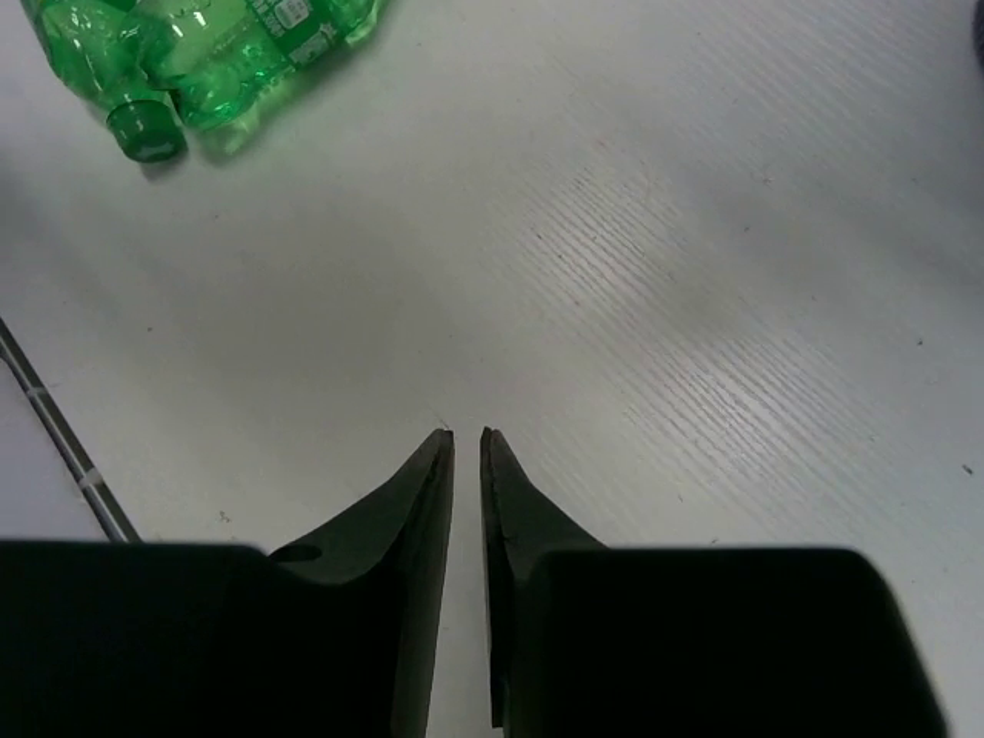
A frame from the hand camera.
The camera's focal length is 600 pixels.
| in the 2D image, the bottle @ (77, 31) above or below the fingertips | Above |
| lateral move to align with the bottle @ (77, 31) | Left by 20.1 centimetres |
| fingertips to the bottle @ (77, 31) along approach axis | 23.7 centimetres |
